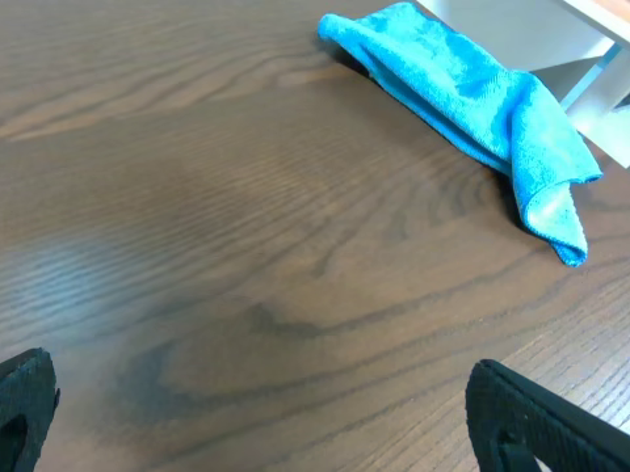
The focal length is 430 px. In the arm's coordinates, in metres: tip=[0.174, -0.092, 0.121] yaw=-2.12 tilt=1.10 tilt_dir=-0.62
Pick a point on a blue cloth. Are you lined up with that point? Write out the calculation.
Blue cloth: at (488, 105)
Spot straight below the gripper: below the image
Offset right in the image: about 0.212 m
Offset up in the image: about 0.287 m
Image right, in the arm's axes = (cos(yaw), sin(yaw)) = (cos(-2.12), sin(-2.12)) = (-0.522, -0.853)
Image up, in the arm's axes = (-sin(yaw), cos(yaw)) = (0.853, -0.522)
Move = offset right * image right + offset up * image up = 0.212 * (-0.522, -0.853) + 0.287 * (0.853, -0.522) = (0.134, -0.331) m
Goal = tip + move = (0.174, -0.092) + (0.134, -0.331) = (0.308, -0.423) m
Length of the move = sqrt(0.134^2 + (-0.331)^2) = 0.357 m
Lined up (within 0.02 m)? 0.357 >= 0.02, so no
